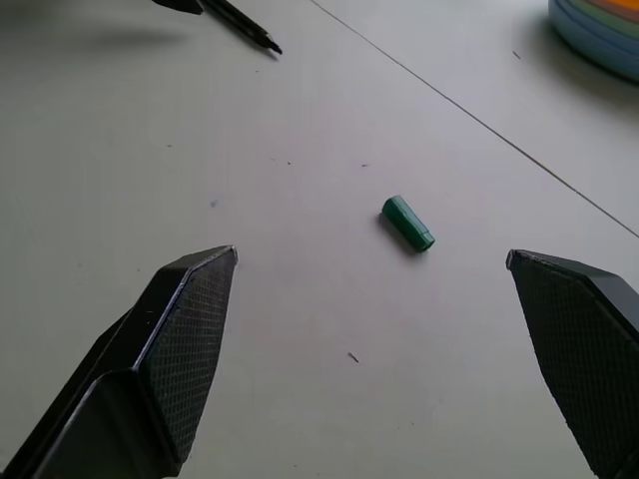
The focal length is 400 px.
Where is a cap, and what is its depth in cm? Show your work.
Position in the image: (407, 223)
Edge pixels: (387, 201), (430, 247)
Apparent span = sqrt((430 - 387)^2 + (247 - 201)^2) = 63 px
Actual span ≈ 3.3 cm
Depth = focal length * actual span / apparent span = 400 * 3.3 / 63 = 21.0 cm
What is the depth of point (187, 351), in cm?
7.0
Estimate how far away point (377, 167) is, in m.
0.236
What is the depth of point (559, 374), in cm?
7.9
